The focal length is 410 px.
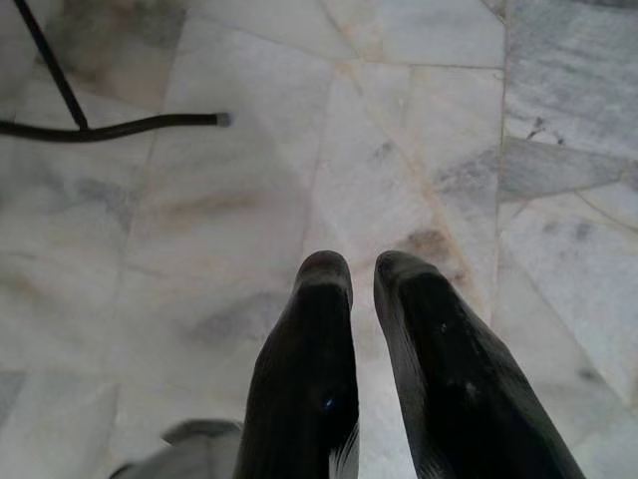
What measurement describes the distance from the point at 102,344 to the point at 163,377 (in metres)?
0.14

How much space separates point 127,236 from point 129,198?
79 millimetres

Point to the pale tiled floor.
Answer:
(250, 220)

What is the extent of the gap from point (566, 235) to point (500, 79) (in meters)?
0.31

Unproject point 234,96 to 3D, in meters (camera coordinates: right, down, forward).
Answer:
(-0.181, -0.292, 0.825)

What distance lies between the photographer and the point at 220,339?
0.69m

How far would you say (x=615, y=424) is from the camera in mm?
617

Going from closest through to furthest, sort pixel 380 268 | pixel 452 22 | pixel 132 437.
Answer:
pixel 380 268, pixel 132 437, pixel 452 22

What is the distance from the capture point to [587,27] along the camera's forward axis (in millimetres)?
769

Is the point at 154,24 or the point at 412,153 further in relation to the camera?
the point at 154,24

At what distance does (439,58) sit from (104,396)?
34.30 inches

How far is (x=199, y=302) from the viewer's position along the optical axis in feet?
2.31

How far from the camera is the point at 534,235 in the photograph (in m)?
0.69

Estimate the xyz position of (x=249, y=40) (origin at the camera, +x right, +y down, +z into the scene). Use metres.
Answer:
(-0.155, -0.420, 0.850)

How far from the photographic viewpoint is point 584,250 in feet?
2.21

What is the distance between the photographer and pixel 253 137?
792 millimetres

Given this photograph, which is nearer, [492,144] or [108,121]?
[492,144]

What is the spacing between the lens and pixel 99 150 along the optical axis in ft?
2.73
